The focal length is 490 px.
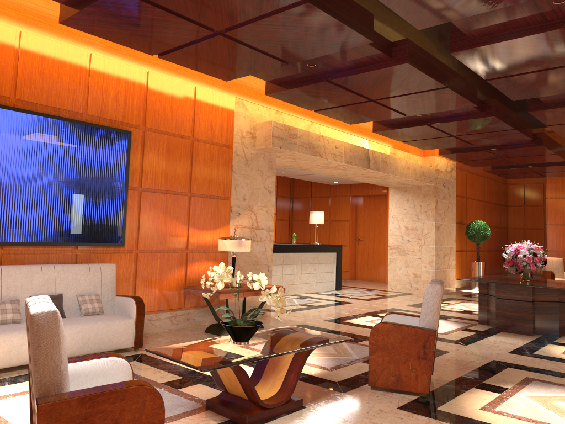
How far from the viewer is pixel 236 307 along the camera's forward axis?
760cm

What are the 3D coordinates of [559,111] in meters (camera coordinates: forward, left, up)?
(7.18, -4.06, 1.18)

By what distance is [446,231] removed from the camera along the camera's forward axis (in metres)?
12.8

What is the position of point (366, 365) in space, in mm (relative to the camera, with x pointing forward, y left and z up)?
(5163, -889, -1823)

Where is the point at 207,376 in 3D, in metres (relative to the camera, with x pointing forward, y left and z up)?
(4.57, 0.70, -1.72)

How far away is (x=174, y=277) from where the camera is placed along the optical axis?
669cm

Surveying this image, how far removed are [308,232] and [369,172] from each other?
21.3ft

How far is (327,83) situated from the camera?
6.22 m

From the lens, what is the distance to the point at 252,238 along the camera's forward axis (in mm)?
7915

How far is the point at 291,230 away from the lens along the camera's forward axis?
17.1 metres

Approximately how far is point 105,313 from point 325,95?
3.95 m

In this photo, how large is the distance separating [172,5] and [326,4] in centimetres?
134

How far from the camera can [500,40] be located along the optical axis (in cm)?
477

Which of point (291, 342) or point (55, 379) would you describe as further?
point (291, 342)

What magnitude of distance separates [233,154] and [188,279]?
6.71 ft

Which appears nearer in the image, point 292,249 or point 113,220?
point 113,220

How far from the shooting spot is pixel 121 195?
6.07m

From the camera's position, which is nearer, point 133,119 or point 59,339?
point 59,339

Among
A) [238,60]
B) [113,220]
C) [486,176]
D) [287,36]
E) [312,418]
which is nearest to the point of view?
[312,418]

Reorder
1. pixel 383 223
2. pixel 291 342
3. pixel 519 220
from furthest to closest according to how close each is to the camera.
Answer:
1. pixel 519 220
2. pixel 383 223
3. pixel 291 342

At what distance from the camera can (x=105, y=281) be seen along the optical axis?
5600 millimetres

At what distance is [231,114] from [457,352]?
4.59 metres

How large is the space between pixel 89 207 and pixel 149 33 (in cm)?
219
